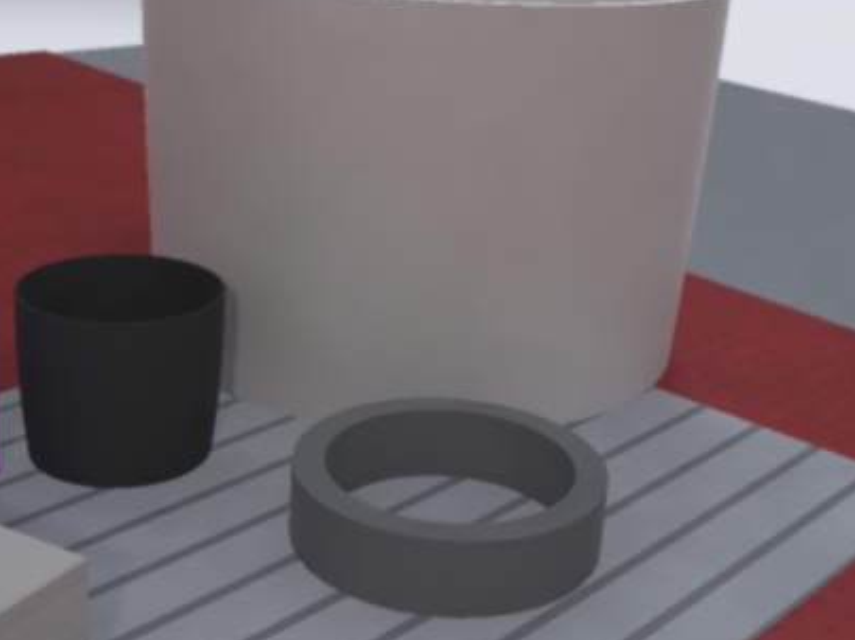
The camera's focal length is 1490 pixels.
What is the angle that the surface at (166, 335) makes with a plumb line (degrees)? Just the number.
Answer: 0
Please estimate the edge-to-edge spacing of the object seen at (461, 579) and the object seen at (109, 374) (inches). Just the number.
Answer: 1.5
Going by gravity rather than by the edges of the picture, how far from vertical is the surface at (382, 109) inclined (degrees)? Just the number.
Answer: 2
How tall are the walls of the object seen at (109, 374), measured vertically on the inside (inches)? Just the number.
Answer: 2.1
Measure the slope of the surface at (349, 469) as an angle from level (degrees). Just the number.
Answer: 90
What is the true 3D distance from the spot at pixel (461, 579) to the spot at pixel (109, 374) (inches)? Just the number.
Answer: 5.0
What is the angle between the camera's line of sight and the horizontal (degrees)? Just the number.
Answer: 21
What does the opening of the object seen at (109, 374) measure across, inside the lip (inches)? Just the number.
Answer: 2.5
